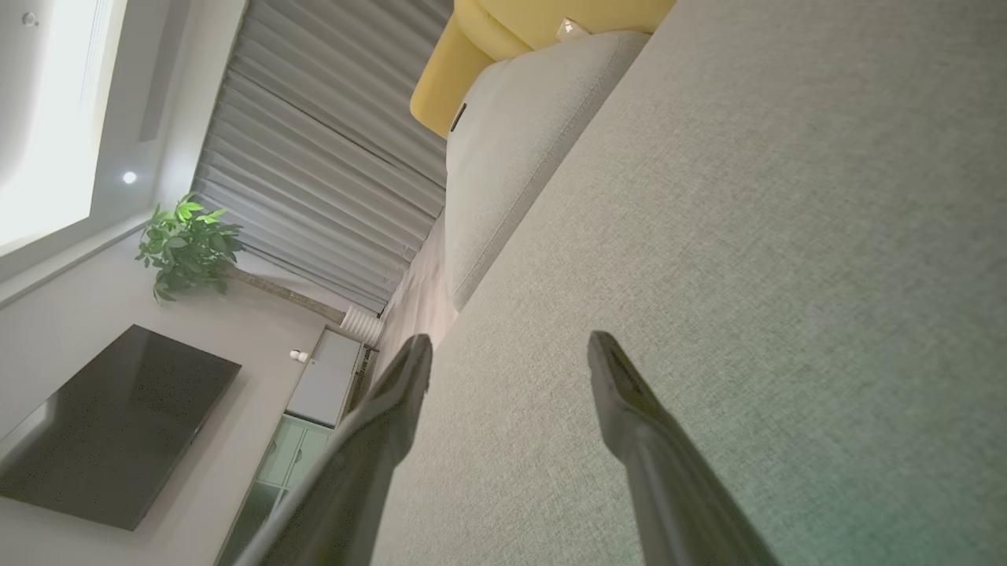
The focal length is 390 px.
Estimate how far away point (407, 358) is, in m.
0.097
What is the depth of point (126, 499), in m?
1.851
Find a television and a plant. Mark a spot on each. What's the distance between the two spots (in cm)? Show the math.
Television: pixel (111, 424), depth ≈ 204.1 cm
Plant: pixel (185, 244), depth ≈ 293.3 cm
Gap across the image ≈ 119.5 cm
Depth gap = 293.3 - 204.1 = 89.2 cm
Straight-line distance = sqrt(gap across the image^2 + depth gap^2) = sqrt(119.5^2 + 89.2^2) = 149.1 cm
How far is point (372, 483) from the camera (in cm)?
6.9
